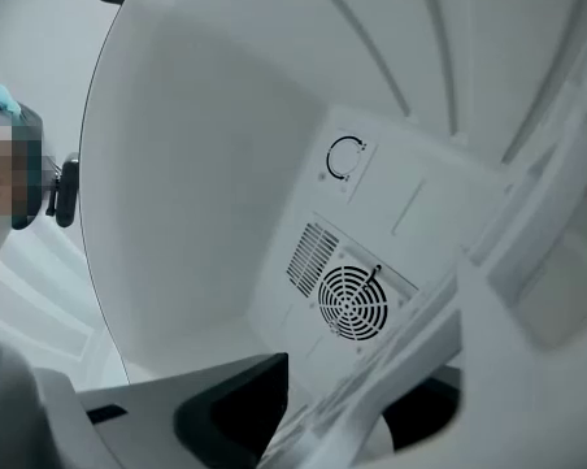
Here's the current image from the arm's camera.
Estimate depth: the point at x=290, y=186. Answer in a sentence.
The distance from the camera to the point at x=290, y=186 is 235 mm.
Kindly provide the distance between the point at x=290, y=186 and the point at x=378, y=88. Answer in a sentence.
The segment joining the point at x=290, y=186 and the point at x=378, y=88 has a length of 141 mm.
Identify whichever of the point at x=378, y=88 and the point at x=246, y=152 lies farther from the camera. Answer in a sentence.
Of the pair the point at x=378, y=88 and the point at x=246, y=152, the one farther out is the point at x=246, y=152.
Compute the depth of the point at x=390, y=191 in camera coordinates. Answer in a sentence.
In camera coordinates, the point at x=390, y=191 has a depth of 159 mm.
What's the camera's distance to the point at x=375, y=246? Answer in a sentence.
The z-distance from the camera to the point at x=375, y=246 is 170 mm.
quick q: the point at x=386, y=441 under 80 mm from the cam? (yes/no)
No.
